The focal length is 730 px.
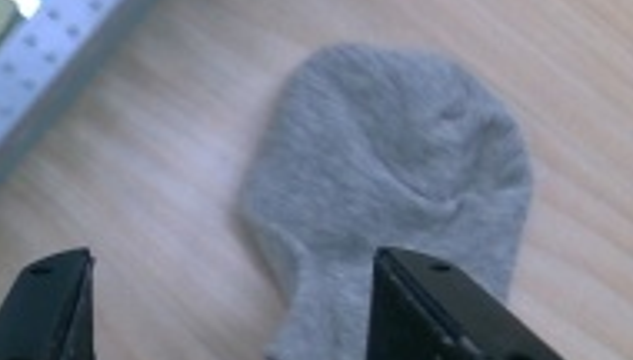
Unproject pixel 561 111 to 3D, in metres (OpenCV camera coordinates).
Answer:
(0.069, -0.019, 0.234)

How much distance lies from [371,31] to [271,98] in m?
0.035

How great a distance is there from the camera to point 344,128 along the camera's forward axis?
21.3 centimetres

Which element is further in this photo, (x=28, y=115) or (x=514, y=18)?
(x=514, y=18)

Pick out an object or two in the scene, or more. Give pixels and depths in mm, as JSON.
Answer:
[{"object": "grey sock", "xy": [378, 215], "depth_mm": 213}]

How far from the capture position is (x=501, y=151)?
0.715 ft

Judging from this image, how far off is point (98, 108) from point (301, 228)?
0.225 feet

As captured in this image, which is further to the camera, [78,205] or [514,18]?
[514,18]

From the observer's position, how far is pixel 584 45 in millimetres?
238

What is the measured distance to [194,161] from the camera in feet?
0.692

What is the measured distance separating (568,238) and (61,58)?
0.532 feet

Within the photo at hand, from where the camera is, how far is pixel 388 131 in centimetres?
21.4

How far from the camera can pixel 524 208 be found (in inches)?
8.62

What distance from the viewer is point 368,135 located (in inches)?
8.42

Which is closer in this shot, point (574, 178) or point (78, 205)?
point (78, 205)

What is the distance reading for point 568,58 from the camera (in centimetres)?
23.6

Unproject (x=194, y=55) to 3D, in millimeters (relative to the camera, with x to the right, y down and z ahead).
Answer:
(-36, -37, 215)

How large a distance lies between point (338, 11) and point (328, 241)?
0.068m
